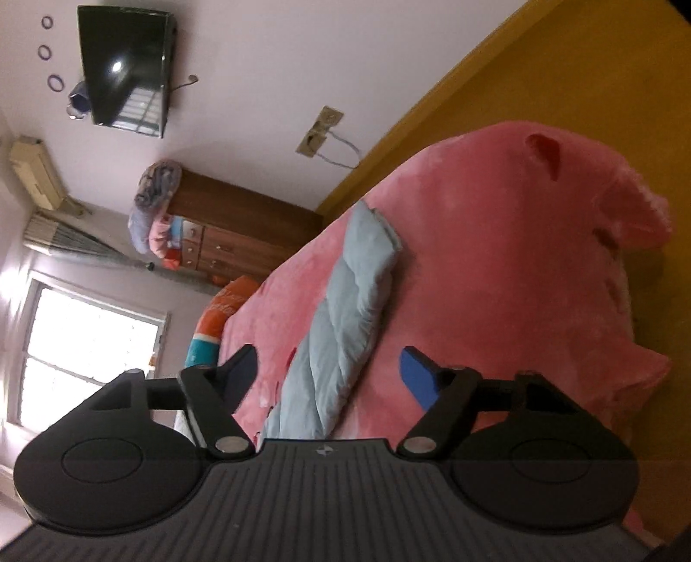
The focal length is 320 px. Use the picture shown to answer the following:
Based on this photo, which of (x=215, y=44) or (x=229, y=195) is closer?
(x=215, y=44)

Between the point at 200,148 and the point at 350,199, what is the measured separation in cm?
81.3

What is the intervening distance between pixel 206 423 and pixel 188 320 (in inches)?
100.54

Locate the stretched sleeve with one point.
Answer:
[346, 311]

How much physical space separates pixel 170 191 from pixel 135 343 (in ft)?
4.89

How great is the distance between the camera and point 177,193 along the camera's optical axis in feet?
4.79

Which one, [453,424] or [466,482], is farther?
[453,424]

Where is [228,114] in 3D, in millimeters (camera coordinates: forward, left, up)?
(1129, 463, 729)

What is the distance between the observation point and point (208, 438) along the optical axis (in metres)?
0.06

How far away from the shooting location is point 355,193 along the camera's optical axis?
1601 millimetres

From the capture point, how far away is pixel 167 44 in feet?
2.34

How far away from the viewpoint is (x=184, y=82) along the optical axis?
922 mm

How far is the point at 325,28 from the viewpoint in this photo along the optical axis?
0.78m

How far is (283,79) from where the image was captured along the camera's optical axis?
0.99m

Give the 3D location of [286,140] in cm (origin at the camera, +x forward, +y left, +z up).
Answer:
(131.6, 24.0, 67.3)

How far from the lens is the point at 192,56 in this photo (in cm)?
81.3

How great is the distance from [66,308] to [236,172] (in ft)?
6.68

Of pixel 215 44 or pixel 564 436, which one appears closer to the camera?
pixel 564 436
